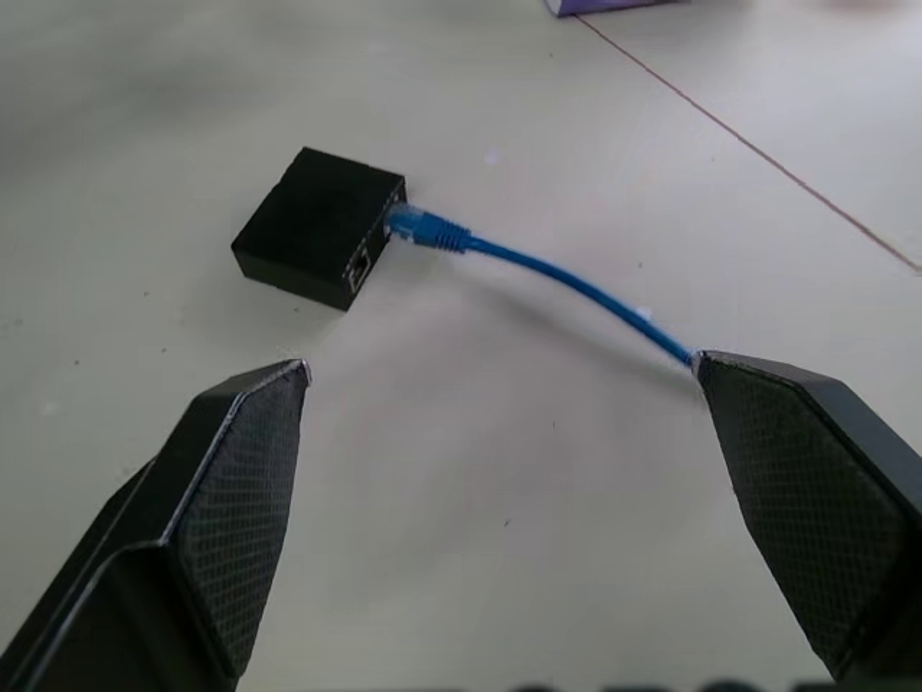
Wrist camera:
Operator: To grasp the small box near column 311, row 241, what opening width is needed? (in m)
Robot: 0.046 m.
